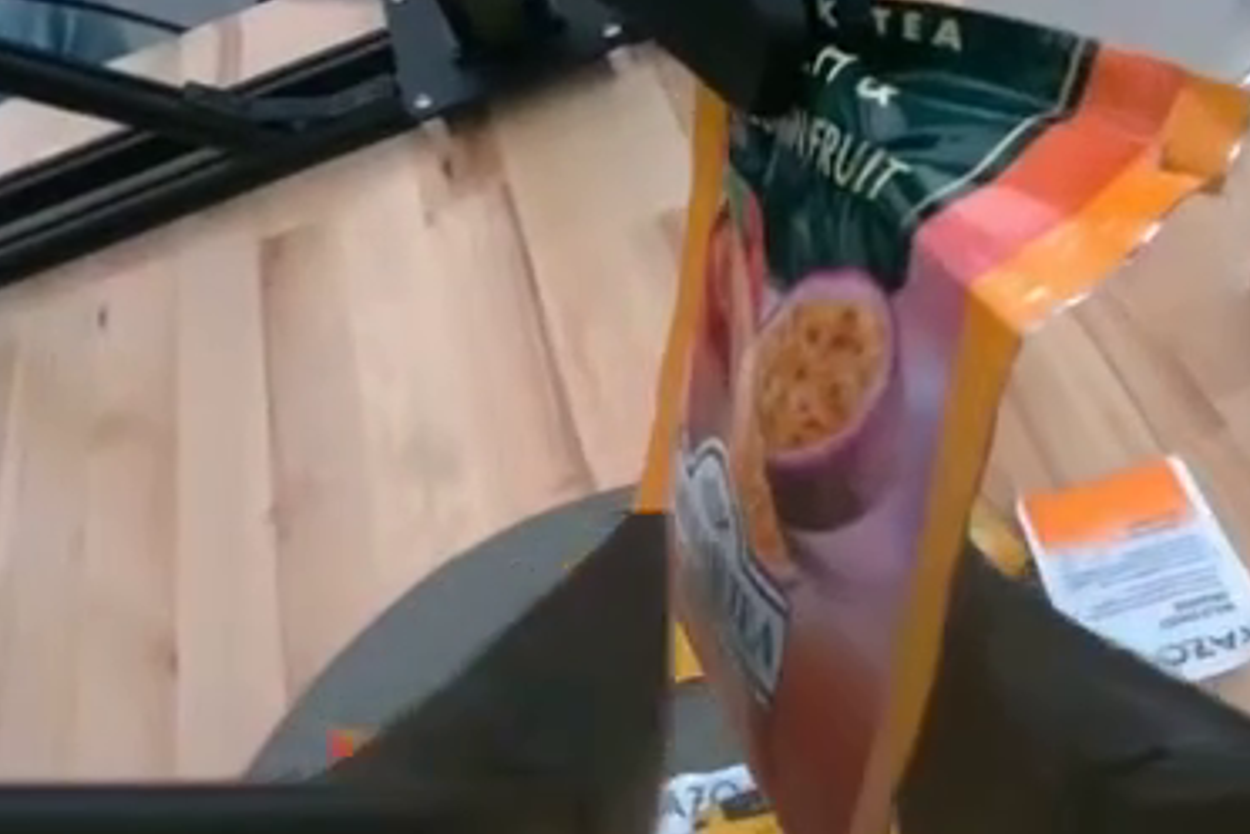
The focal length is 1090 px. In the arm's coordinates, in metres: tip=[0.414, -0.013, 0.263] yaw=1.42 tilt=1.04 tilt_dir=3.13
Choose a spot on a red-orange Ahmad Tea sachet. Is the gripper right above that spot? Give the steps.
Red-orange Ahmad Tea sachet: at (986, 153)
Where the gripper would land: (771, 558)
Error right in the image ≈ 0.022 m
Error up in the image ≈ 0.006 m
Image right, in the arm's axes = (cos(yaw), sin(yaw)) = (cos(1.42), sin(1.42)) = (0.150, 0.989)
Image up, in the arm's axes = (-sin(yaw), cos(yaw)) = (-0.989, 0.150)
Move = error right × image right + error up × image up = 0.022 × (0.150, 0.989) + 0.006 × (-0.989, 0.150) = (-0.003, 0.023) m
New position = tip + move = (0.414, -0.013) + (-0.003, 0.023) = (0.411, 0.010) m
Distance to move = √((-0.003)² + 0.023²) = 0.023 m
Lined up (within 0.02 m)? 0.023 ≥ 0.02, so no
